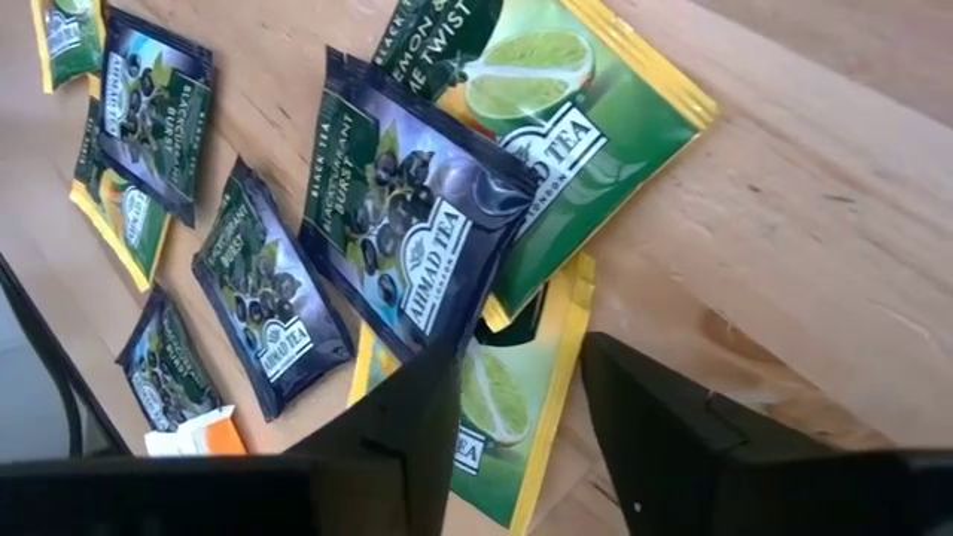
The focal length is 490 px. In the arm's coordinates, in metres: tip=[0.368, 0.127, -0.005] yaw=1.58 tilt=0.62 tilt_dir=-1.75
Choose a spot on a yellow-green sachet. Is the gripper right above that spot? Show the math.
Yellow-green sachet: pixel (514, 393)
Where the gripper would land: (530, 352)
Offset right in the picture ≈ -0.001 m
Offset up in the picture ≈ -0.009 m
Picture right, in the arm's axes = (cos(yaw), sin(yaw)) = (cos(1.58), sin(1.58)) = (-0.009, 1.000)
Picture up, in the arm's axes = (-sin(yaw), cos(yaw)) = (-1.000, -0.009)
Move = offset right × picture right + offset up × picture up = -0.001 × (-0.009, 1.000) + (-0.009) × (-1.000, -0.009) = (0.009, -0.001) m
Target = tip + move = (0.368, 0.127) + (0.009, -0.001) = (0.377, 0.126) m
Length of the move = √(0.009² + (-0.001)²) = 0.009 m
Lined up (within 0.02 m)? 0.009 < 0.02, so yes
